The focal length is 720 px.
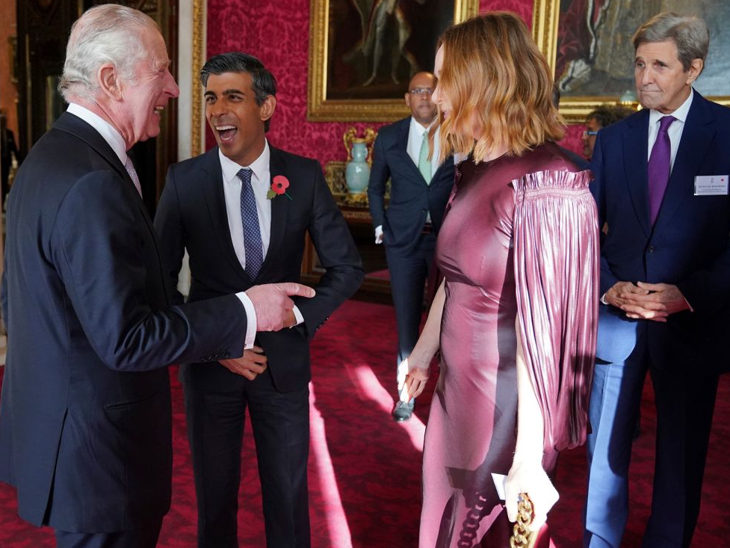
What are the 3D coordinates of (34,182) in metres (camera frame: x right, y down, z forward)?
(-0.71, -0.20, 1.55)

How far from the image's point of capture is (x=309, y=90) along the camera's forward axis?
8.45 m

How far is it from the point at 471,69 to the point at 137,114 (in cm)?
81

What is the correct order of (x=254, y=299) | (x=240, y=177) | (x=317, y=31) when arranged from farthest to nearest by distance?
(x=317, y=31), (x=240, y=177), (x=254, y=299)

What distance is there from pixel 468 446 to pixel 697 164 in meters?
1.33

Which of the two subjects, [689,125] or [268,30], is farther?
[268,30]

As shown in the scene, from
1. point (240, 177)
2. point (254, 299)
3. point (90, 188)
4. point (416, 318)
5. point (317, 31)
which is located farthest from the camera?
point (317, 31)

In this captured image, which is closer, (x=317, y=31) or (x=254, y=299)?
(x=254, y=299)

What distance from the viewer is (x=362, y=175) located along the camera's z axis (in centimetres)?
782

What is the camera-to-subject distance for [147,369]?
1572 mm

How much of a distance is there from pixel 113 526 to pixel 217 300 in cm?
57

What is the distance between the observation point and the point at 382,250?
817 centimetres

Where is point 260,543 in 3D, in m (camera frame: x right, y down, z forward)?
(-0.43, 1.11, 2.98)

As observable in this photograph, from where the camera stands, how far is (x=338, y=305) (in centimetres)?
236

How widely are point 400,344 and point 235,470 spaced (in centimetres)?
233

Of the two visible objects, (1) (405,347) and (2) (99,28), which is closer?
(2) (99,28)

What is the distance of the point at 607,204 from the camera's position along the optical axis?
264cm

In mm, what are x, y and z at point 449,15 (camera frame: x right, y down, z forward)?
(874, -2678, 7507)

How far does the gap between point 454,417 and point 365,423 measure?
101 inches

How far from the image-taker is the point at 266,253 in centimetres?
234

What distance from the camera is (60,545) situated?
1719mm

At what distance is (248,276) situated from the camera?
2306mm

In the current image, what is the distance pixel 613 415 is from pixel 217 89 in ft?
5.77
